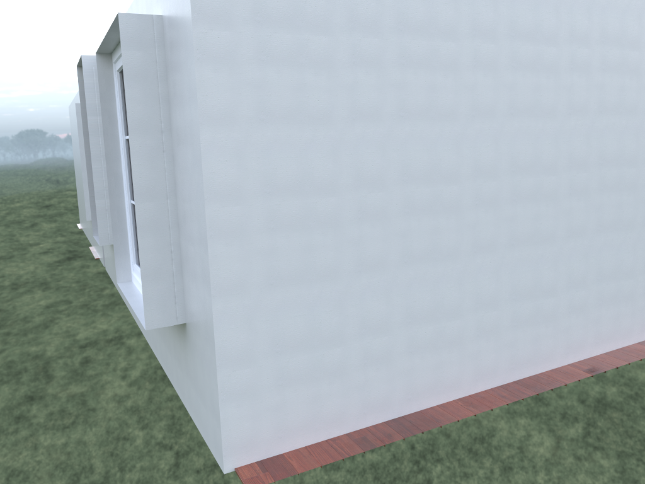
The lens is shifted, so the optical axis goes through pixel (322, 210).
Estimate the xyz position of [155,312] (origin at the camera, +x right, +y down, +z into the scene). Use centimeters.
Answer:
(-108, 66, 362)

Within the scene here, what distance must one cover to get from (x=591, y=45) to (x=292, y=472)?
3.68 metres

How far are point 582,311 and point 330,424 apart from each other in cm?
231

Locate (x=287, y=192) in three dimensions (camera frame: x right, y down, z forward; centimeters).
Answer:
(-20, -11, 321)

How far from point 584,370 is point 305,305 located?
243 cm

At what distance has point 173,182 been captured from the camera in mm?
3601

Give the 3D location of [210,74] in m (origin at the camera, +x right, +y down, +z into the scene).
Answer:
(-0.59, -0.72, 2.95)

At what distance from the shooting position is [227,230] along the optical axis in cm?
306

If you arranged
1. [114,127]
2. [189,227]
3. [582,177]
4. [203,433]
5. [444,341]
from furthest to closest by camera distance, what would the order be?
[114,127] > [582,177] > [444,341] > [203,433] > [189,227]

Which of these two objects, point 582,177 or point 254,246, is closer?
point 254,246

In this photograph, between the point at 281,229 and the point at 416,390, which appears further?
the point at 416,390

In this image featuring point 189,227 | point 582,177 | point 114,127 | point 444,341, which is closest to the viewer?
point 189,227

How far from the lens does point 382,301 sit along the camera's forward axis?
141 inches

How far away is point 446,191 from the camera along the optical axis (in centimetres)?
373

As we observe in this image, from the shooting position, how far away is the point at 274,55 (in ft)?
10.2

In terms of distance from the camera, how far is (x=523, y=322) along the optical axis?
416cm

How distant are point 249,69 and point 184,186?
83 centimetres

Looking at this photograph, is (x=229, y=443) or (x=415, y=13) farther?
(x=415, y=13)

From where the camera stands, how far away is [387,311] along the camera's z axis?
3.60m

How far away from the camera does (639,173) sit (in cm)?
462

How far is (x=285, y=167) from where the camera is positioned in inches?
125

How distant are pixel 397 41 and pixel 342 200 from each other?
1.04 meters

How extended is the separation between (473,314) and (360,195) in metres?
1.27
